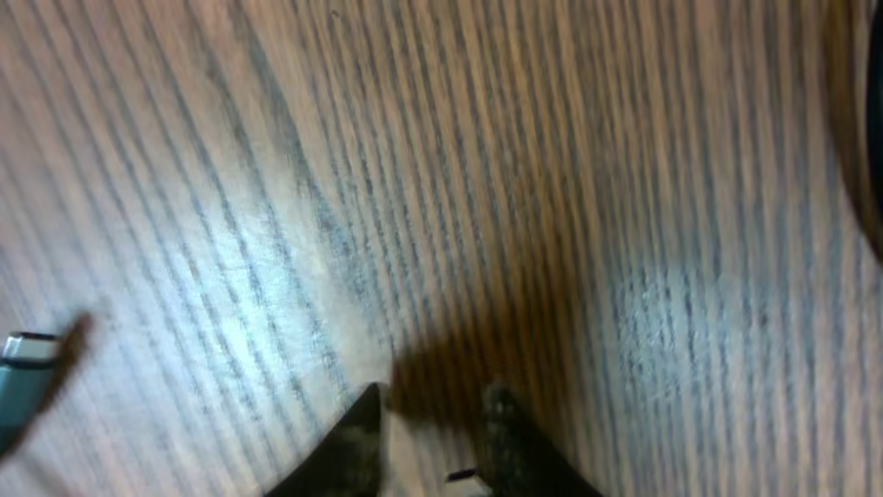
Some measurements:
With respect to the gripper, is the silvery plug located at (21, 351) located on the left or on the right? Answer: left
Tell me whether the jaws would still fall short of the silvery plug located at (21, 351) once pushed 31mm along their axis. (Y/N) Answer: N.
